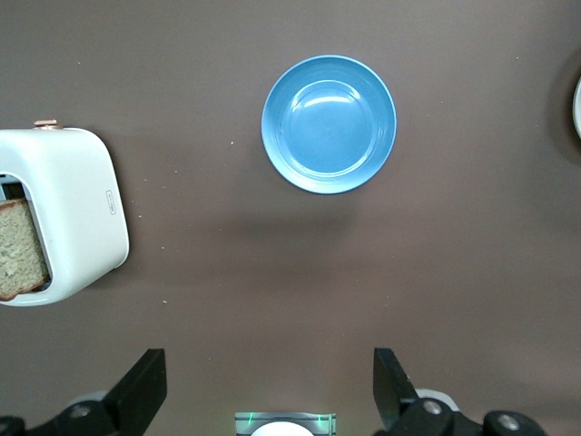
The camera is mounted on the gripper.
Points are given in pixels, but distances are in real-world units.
point (240, 59) distance from point (341, 124): 0.180 m
estimated depth of point (86, 64): 0.530 m
distance camera to point (476, 327): 0.617 m
point (240, 59) compared to point (421, 382), nearer: Point (240, 59)
3D distance between point (86, 64) and point (425, 257): 0.616 m
point (95, 354) depth estimate: 0.655 m
camera depth of point (341, 124): 0.534 m
sensor-to-point (425, 257) distance: 0.588 m
